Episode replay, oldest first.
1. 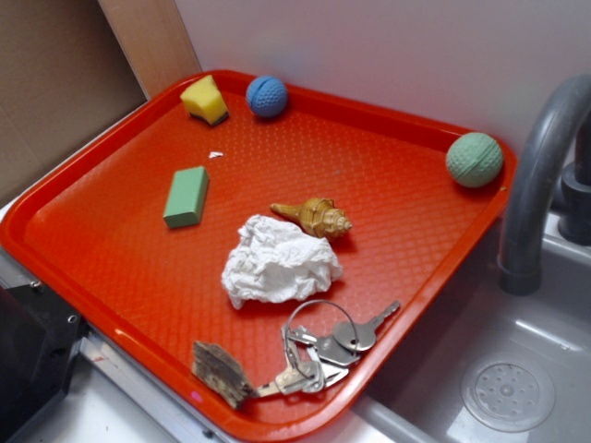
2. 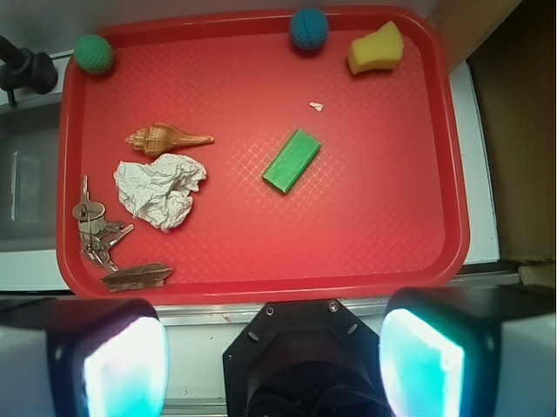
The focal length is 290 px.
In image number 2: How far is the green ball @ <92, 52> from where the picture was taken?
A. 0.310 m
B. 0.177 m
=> A
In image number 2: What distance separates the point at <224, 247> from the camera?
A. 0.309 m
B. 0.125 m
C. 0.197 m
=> A
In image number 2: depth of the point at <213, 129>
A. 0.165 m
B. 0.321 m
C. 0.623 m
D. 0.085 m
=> B
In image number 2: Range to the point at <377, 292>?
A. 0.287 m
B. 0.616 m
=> A
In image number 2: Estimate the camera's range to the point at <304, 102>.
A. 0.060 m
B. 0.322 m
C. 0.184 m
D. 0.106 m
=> B
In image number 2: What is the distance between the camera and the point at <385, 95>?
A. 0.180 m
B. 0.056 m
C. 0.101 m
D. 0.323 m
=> D
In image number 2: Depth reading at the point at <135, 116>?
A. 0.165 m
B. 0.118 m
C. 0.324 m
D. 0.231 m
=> C
